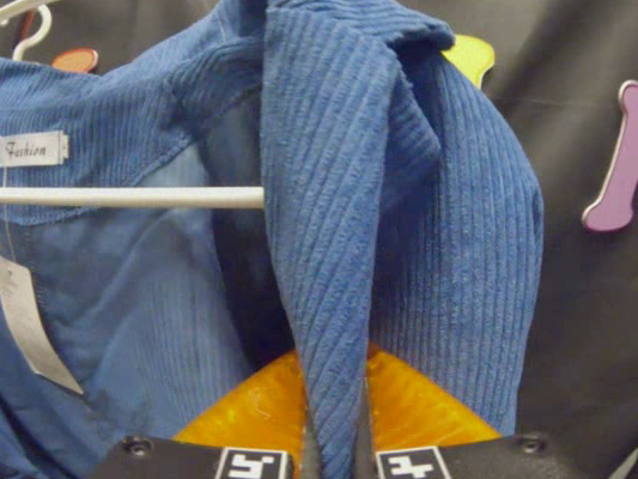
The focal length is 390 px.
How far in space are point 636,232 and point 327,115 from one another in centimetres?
73.2

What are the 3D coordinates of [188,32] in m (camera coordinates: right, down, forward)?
(-0.057, -0.097, 0.133)

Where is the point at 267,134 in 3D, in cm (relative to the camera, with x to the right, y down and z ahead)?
(-1.4, -3.0, 9.5)

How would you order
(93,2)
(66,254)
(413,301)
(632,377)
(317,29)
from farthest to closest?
(632,377)
(93,2)
(66,254)
(413,301)
(317,29)

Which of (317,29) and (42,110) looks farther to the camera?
(42,110)

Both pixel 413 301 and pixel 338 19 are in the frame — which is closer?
pixel 338 19

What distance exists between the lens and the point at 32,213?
142 millimetres

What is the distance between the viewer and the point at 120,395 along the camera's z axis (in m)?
0.169

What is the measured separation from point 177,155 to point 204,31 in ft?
0.189

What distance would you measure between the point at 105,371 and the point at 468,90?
21.4 centimetres

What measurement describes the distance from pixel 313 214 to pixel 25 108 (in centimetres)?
16.1

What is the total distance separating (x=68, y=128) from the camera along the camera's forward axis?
0.132 m

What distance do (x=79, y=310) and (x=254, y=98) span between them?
138mm

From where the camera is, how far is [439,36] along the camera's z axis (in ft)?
0.315

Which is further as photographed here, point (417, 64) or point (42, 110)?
point (42, 110)

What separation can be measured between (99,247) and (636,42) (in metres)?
0.812

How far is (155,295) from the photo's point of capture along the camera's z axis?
142 millimetres

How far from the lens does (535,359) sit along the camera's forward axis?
62.9cm

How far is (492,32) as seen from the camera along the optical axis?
0.471 m

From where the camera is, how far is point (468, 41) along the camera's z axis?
18.65 inches

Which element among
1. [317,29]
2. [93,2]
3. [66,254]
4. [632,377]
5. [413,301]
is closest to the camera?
[317,29]

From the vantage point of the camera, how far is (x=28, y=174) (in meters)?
0.135

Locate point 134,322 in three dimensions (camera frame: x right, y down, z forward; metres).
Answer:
(-0.080, 0.043, 0.150)
